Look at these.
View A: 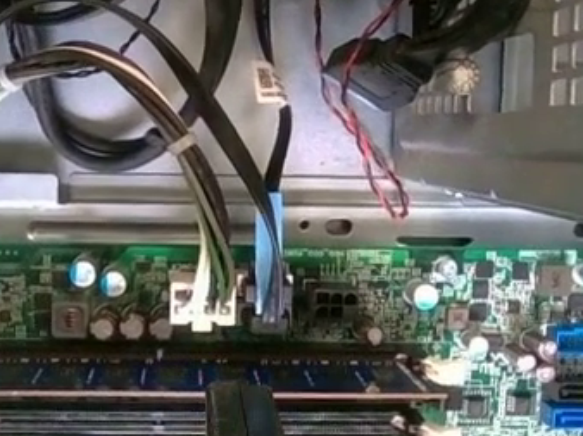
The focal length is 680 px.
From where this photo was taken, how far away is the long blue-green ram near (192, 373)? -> roughly 19.7cm
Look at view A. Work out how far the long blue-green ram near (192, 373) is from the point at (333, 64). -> roughly 9.6cm
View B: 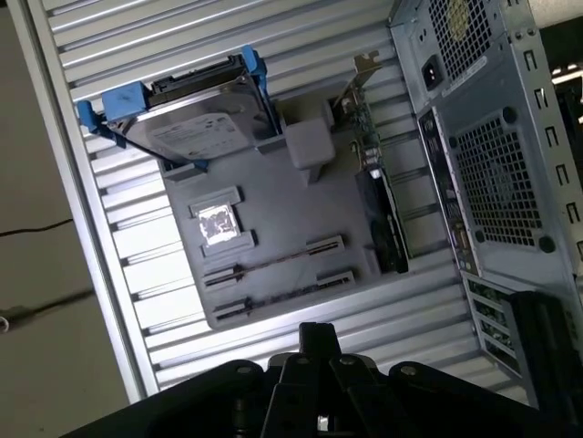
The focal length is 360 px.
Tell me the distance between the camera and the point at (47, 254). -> roughly 119.4cm
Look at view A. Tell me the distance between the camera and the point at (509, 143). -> roughly 15.3cm
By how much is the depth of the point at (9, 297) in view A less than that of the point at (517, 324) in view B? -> 3.1cm
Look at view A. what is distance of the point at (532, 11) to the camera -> roughly 14.2cm
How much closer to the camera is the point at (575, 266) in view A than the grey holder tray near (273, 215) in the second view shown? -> 13.4cm
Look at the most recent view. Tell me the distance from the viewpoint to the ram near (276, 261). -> roughly 36.8cm
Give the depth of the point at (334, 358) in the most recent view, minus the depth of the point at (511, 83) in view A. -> -3.3cm
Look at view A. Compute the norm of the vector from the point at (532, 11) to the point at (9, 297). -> roughly 16.5cm
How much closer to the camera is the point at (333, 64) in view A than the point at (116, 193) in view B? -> 19.6cm
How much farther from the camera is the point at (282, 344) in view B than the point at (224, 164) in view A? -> 16.3cm
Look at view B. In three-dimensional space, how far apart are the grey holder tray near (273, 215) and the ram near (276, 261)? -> roughly 4.7cm
